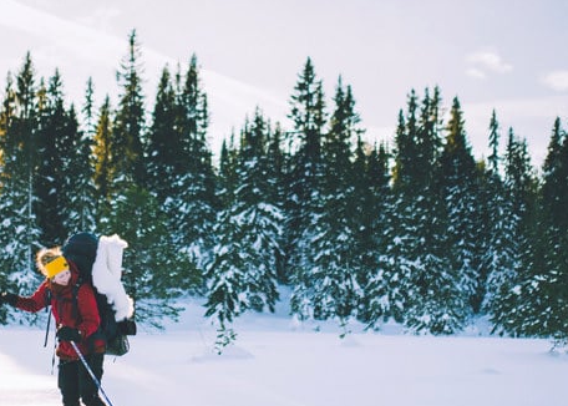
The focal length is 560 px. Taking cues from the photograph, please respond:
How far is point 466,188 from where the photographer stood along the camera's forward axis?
1625 inches

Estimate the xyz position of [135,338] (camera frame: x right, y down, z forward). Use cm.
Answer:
(-426, 386, 1616)

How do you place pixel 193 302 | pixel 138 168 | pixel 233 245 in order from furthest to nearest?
pixel 138 168 → pixel 193 302 → pixel 233 245

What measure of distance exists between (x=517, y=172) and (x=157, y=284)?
43.3 meters

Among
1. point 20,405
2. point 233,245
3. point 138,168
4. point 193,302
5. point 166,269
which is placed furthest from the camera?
point 138,168

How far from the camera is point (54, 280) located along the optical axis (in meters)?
5.38

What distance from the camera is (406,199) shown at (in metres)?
30.9

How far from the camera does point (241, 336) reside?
1777 cm

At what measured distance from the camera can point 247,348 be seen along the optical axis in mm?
14276

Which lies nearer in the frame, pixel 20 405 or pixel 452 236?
pixel 20 405

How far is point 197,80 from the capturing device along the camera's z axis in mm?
53943

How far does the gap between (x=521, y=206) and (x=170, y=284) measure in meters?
31.6

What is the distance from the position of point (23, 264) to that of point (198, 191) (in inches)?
485

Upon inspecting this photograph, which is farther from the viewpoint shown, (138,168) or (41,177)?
(138,168)

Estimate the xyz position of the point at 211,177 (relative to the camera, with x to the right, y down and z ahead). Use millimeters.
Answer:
(-5190, -1821, 40180)

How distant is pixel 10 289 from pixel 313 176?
23.0 meters

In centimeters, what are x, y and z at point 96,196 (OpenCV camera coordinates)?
(-1046, -38, 3145)

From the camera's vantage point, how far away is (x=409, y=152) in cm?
4516

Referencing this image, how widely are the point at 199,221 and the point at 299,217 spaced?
25.6 ft

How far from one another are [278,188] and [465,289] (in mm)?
14214

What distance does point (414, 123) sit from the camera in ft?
180

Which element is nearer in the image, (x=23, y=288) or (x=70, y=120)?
(x=23, y=288)

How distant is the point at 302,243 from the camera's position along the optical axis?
36252 millimetres
